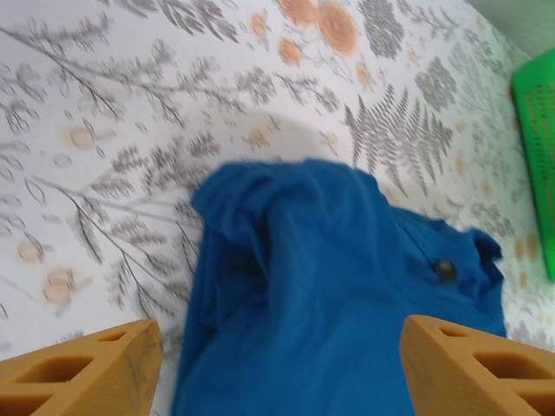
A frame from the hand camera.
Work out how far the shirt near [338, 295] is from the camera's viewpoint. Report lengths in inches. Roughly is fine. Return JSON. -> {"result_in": 7}
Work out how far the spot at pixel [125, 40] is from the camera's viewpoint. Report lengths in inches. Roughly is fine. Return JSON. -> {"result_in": 7}
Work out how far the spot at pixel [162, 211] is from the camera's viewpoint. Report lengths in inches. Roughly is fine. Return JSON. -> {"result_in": 7}
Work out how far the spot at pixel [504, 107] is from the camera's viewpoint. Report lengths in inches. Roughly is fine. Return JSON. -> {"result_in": 17}
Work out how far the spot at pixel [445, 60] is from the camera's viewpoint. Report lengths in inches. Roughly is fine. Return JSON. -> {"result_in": 14}
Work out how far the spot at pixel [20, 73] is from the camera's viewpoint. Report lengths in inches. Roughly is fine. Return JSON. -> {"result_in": 6}
